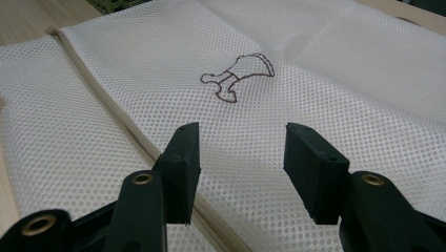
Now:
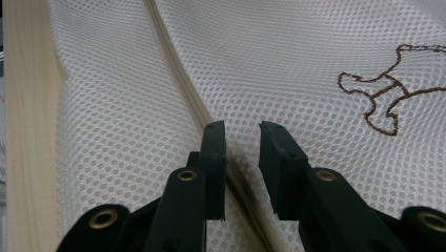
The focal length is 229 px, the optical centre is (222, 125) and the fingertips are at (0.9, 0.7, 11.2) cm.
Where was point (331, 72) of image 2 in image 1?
[195, 73]
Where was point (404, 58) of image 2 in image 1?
[238, 62]
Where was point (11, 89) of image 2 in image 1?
out of view
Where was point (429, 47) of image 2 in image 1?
[253, 55]
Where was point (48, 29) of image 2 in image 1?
out of view
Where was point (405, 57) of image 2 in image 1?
[239, 61]
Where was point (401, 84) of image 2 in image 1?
[234, 74]
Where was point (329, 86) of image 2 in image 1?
[194, 81]
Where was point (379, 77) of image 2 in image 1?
[223, 72]
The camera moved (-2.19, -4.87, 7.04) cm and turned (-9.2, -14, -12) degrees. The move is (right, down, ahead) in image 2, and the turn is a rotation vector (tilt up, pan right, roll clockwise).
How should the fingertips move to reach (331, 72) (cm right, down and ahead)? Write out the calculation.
In image 1: (195, 73)
Lens distortion: small
With the camera's turn undone = (195, 73) rotated by (9.2, 14, 12) degrees = (267, 33)
Parallax in x = 267 - 331 = -64 px
Pixels from centre = 267 - 222 = 45 px
Depth = (focal length * move right - pixels from centre * move ahead) / parallax = (229 * (-2.19) - 45 * 7.04) / (-64) = (-501.51 - 316.8) / (-64) = -818.31 / (-64) = 12.8 cm
Right of the camera = (x - centre x) * depth / focal length = (331 - 222) * 12.8 / 229 = 6.1 cm
Down from the camera = (y - centre y) * depth / focal length = (72 - 125) * 12.8 / 229 = -3.0 cm
Offset = (right, down, depth) - fingertips = (6.1, -3.0, 12.8) - (0.9, 0.7, 11.2) = (5.2, -3.7, 1.6) cm
If I closed now, would that point be between the fingertips? no
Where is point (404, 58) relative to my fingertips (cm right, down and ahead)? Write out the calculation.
In image 1: (238, 62)
Lens distortion: small
With the camera's turn undone = (238, 62) rotated by (9.2, 14, 12) degrees = (318, 27)
Parallax in x = 318 - 404 = -86 px
Pixels from centre = 318 - 222 = 96 px
Depth = (focal length * move right - pixels from centre * move ahead) / parallax = (229 * (-2.19) - 96 * 7.04) / (-86) = (-501.51 - 675.84) / (-86) = -1177.35 / (-86) = 13.7 cm
Right of the camera = (x - centre x) * depth / focal length = (404 - 222) * 13.7 / 229 = 10.9 cm
Down from the camera = (y - centre y) * depth / focal length = (58 - 125) * 13.7 / 229 = -4.0 cm
Offset = (right, down, depth) - fingertips = (10.9, -4.0, 13.7) - (0.9, 0.7, 11.2) = (10.0, -4.7, 2.5) cm
If I closed now, would that point be between the fingertips? no
